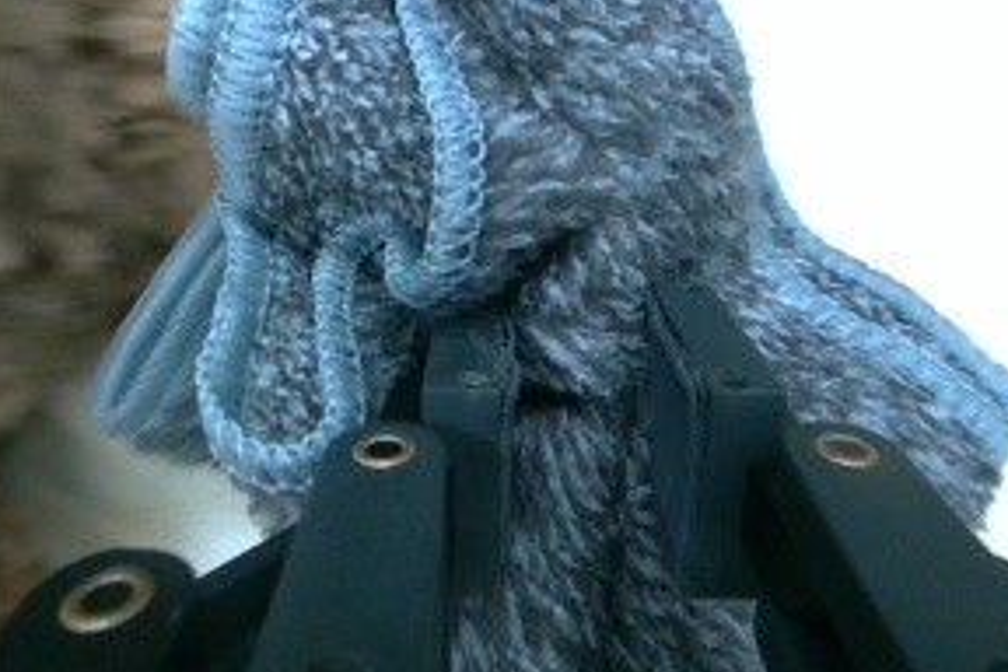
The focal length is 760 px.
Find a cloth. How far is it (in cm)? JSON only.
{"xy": [460, 64], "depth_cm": 9.0}
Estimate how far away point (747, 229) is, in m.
0.105
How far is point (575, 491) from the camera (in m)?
0.086
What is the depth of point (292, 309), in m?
0.093
